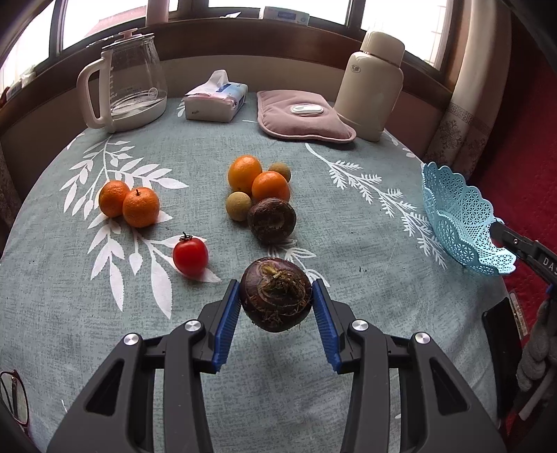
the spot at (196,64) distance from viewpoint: 0.41 m
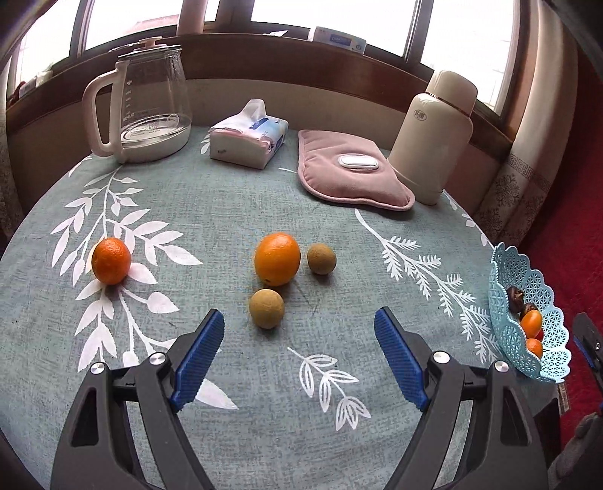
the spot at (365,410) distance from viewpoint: 0.13 m
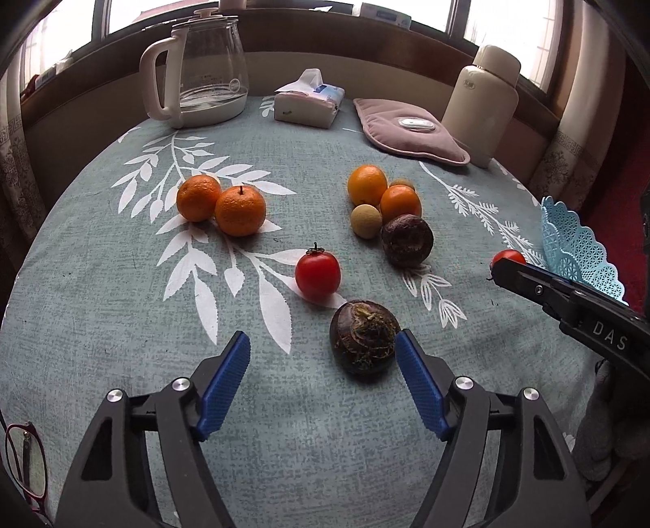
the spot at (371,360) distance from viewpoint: 0.12 m
